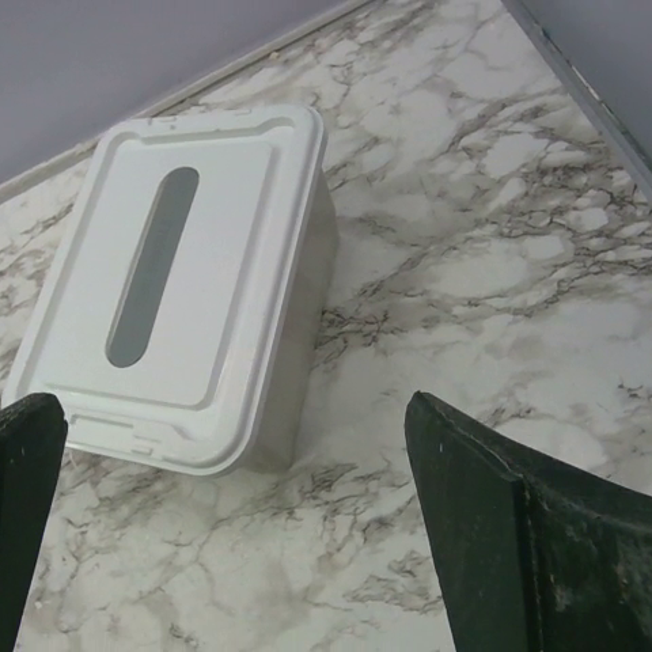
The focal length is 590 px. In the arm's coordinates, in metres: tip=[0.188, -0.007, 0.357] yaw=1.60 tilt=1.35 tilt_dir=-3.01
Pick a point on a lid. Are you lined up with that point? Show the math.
Lid: at (155, 322)
Spot straight below the gripper: (429, 544)
Gap right in the image ≈ -0.150 m
Gap up in the image ≈ 0.140 m
Image right, in the arm's axes = (cos(yaw), sin(yaw)) = (cos(1.60), sin(1.60)) = (-0.029, 1.000)
Image up, in the arm's axes = (-sin(yaw), cos(yaw)) = (-1.000, -0.029)
Move = gap right × image right + gap up × image up = -0.150 × (-0.029, 1.000) + 0.140 × (-1.000, -0.029) = (-0.136, -0.154) m
New position = tip + move = (0.188, -0.007) + (-0.136, -0.154) = (0.052, -0.161) m
Distance to move = √((-0.136)² + (-0.154)²) = 0.205 m
Lined up (within 0.02 m)? 0.205 ≥ 0.02, so no
